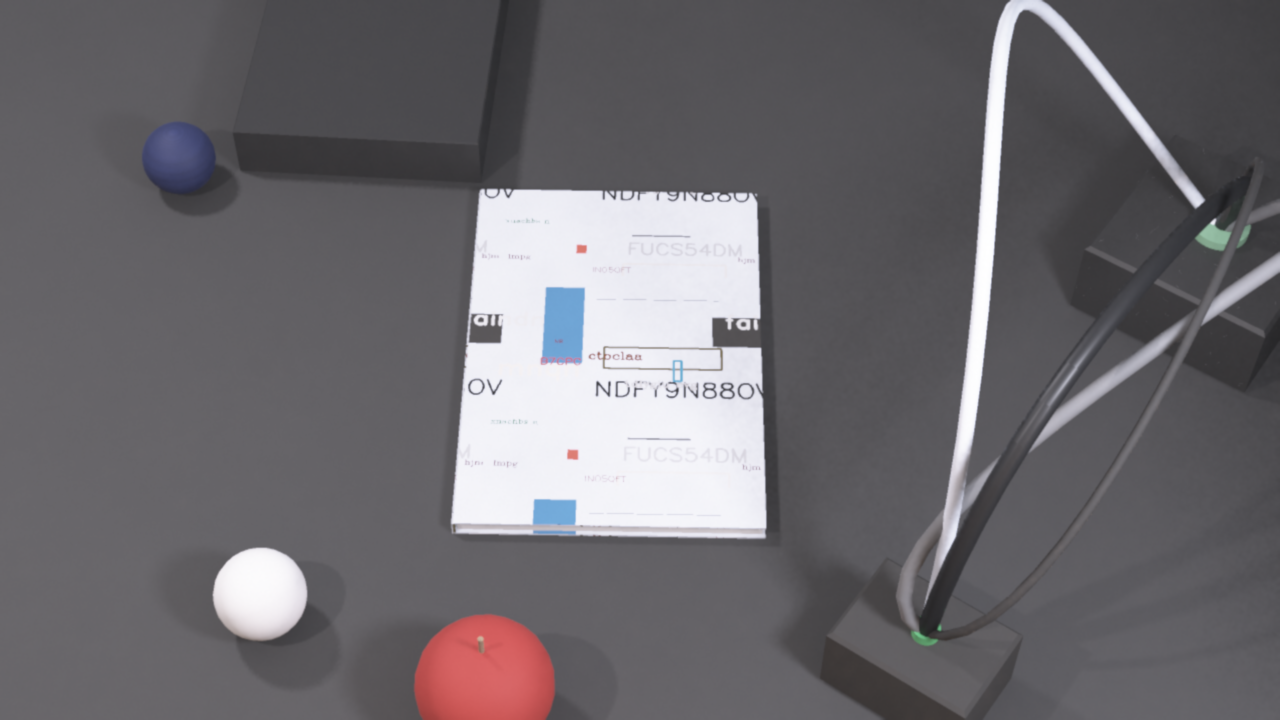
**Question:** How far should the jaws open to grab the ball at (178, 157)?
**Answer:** approx. 3.9cm

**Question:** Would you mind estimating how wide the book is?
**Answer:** approx. 15.2cm

